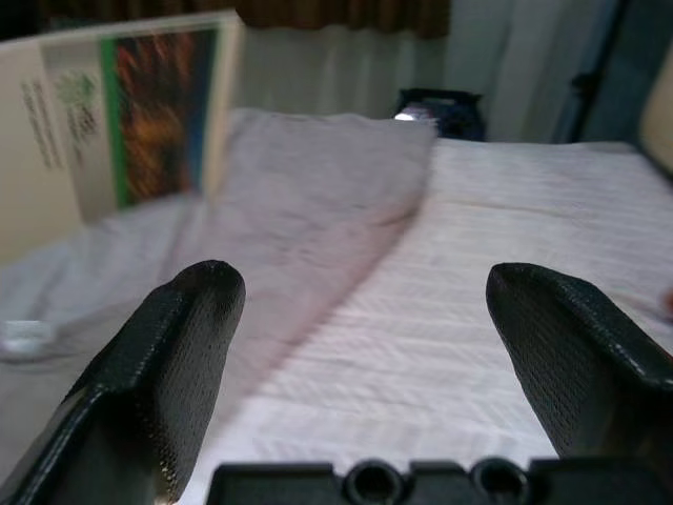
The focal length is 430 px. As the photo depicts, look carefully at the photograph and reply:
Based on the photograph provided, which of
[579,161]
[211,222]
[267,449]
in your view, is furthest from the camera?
[579,161]

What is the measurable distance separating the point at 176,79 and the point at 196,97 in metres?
0.017

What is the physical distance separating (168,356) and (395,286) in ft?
1.610

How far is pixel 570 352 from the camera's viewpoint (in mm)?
72

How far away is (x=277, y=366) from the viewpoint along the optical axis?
16.70 inches

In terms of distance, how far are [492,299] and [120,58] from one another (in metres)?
0.259

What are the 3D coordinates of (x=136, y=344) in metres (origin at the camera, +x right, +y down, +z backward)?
(-0.030, 0.014, -0.065)

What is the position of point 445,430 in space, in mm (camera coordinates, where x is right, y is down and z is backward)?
(98, 158, -377)

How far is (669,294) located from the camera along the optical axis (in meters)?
0.517

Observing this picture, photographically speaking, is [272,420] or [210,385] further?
[272,420]

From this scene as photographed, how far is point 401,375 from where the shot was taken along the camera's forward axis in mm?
427

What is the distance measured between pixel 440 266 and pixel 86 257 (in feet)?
1.520

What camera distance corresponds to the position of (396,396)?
406 millimetres

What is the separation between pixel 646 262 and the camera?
0.582 metres

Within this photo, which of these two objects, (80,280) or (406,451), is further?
(80,280)

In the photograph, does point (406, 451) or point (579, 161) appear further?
point (579, 161)

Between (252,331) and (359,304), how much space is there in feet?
0.454

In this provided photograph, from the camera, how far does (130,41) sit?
255mm

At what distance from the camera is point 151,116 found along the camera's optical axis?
0.906 feet

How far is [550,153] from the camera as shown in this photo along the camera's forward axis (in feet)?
2.928

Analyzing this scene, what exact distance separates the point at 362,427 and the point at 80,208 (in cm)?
28.2

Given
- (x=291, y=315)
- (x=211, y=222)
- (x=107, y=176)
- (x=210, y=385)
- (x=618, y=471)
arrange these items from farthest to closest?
(x=211, y=222) > (x=291, y=315) > (x=107, y=176) > (x=210, y=385) > (x=618, y=471)

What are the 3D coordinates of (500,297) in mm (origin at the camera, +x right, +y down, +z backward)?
(39, 11, -101)
